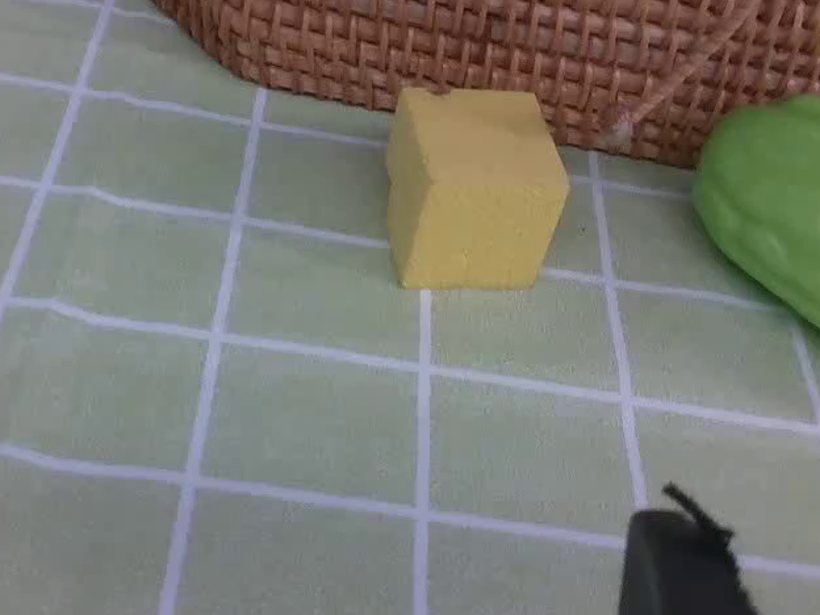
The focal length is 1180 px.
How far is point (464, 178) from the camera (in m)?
0.267
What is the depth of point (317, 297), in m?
0.283
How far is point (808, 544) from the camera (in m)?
0.261
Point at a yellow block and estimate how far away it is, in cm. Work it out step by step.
Position in the image: (477, 199)
Endpoints: (478, 91), (478, 288)
Size in pixels = 288 - 91 = 197 px
True size ≈ 4.8 cm
Distance from the camera = focal length * true size / size in pixels = 1180 * 4.8 / 197 = 28.8 cm
